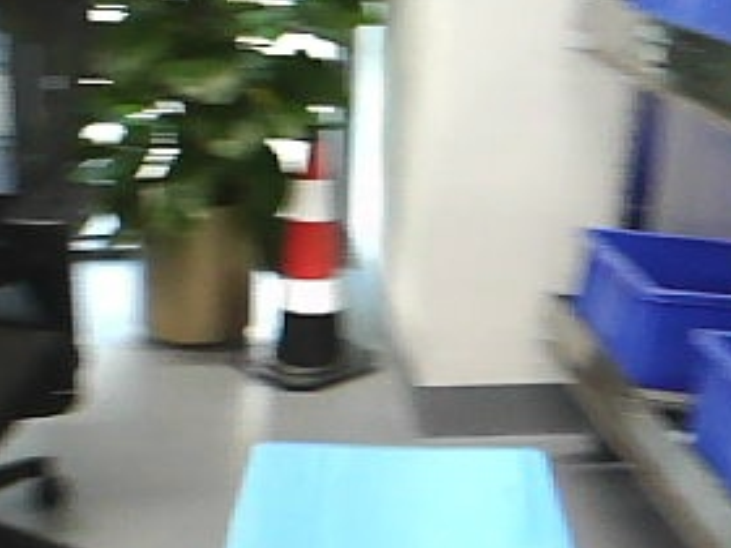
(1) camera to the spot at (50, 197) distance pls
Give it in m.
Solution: 2.04 m
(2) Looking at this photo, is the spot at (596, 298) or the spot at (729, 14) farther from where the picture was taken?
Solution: the spot at (596, 298)
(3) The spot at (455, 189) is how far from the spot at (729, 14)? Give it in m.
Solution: 0.91 m
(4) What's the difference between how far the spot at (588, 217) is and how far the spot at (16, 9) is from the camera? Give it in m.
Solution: 0.47 m
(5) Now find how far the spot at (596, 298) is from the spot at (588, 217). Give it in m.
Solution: 0.29 m
